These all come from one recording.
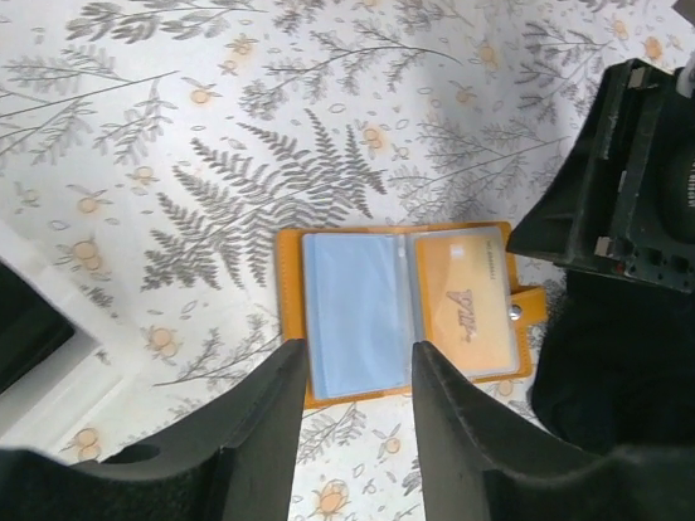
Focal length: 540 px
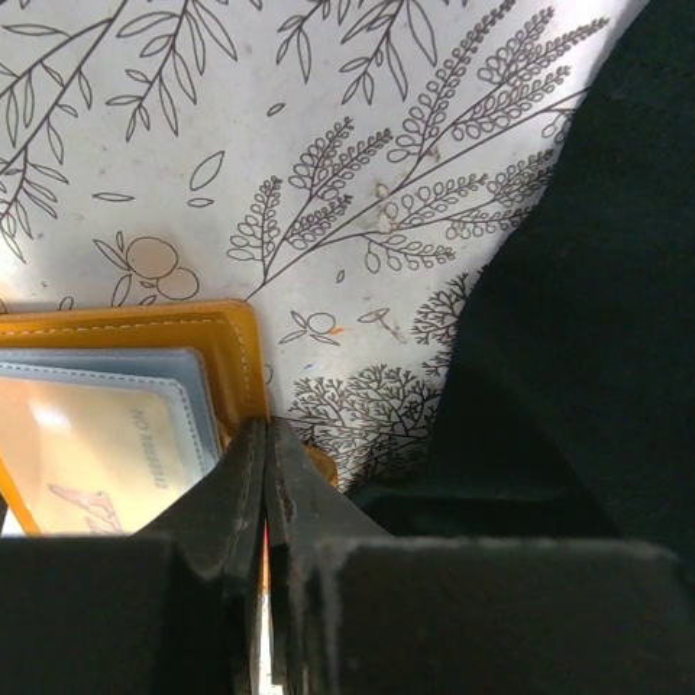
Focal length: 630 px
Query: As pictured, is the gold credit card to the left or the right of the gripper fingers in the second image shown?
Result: Left.
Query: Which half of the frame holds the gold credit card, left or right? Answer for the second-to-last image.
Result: Right.
